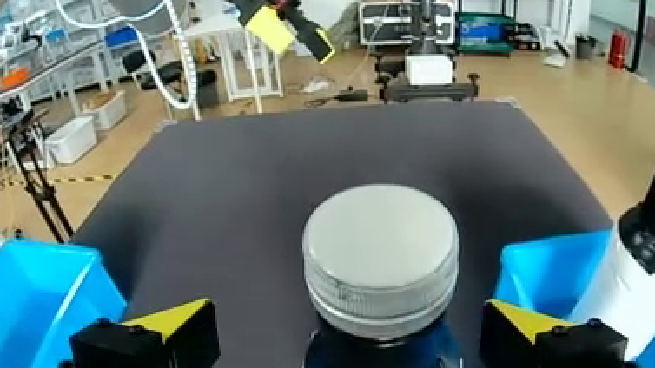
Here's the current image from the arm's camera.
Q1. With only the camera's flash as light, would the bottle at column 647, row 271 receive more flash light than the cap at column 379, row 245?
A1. No

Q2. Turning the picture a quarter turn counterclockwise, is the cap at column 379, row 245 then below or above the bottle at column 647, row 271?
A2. Below

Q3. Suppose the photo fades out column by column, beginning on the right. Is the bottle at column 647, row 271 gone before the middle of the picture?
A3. Yes

